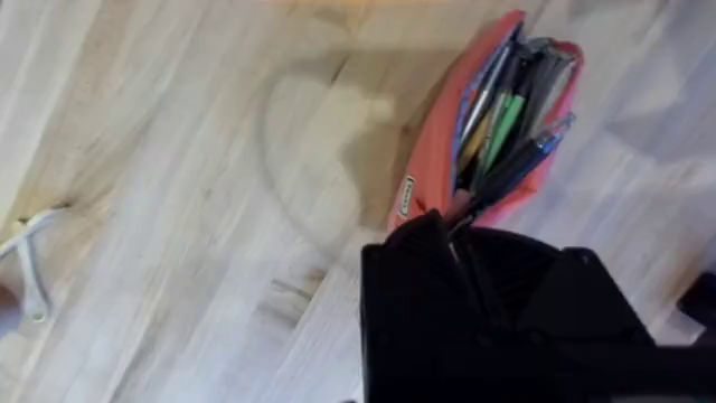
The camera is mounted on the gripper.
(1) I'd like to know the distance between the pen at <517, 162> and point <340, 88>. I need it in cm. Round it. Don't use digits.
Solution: twenty-four centimetres
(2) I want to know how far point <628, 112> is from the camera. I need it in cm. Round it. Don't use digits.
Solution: thirty-eight centimetres
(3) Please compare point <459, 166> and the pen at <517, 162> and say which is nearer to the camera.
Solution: the pen at <517, 162>
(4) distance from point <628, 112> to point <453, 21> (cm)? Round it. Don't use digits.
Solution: eighteen centimetres
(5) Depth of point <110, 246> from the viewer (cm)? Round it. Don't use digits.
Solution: forty-two centimetres
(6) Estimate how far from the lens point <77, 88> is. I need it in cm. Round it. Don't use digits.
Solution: forty centimetres
